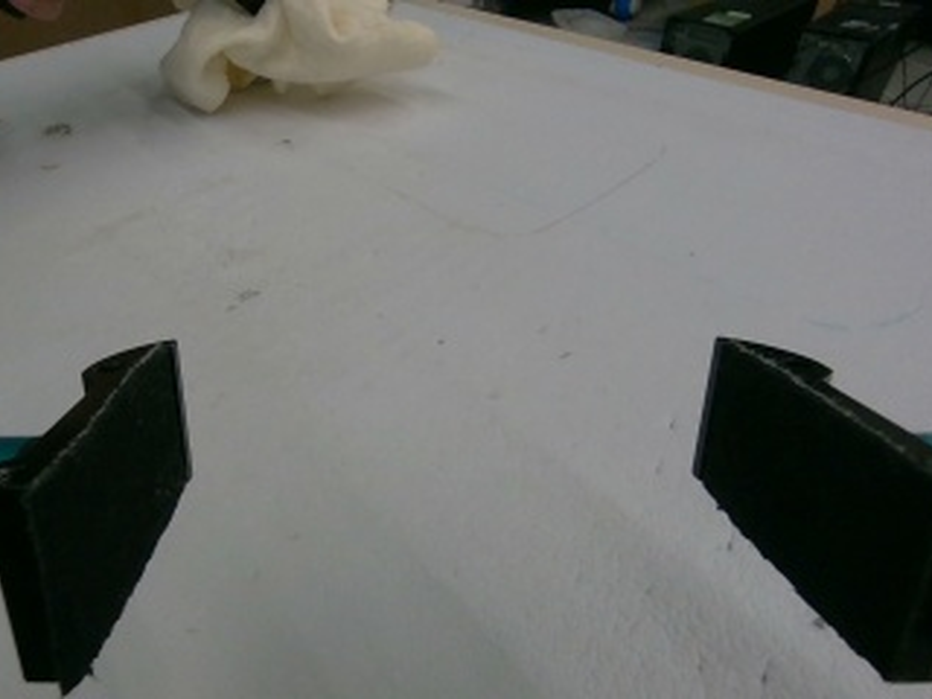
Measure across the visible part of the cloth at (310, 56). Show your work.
Actual size: about 16.6 cm
Opposite edges: (164, 56), (432, 56)
Apparent size = 432 - 164 = 268 px
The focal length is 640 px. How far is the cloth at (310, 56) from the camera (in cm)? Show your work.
Depth = focal length * actual size / apparent size = 640 * 16.6 / 268 = 39.6 cm
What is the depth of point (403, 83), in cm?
43.1
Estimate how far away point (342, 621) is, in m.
0.157
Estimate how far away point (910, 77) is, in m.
1.680
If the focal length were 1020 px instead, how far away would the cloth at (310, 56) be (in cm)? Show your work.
Depth = focal length * actual size / apparent size = 1020 * 16.6 / 268 = 63.2 cm
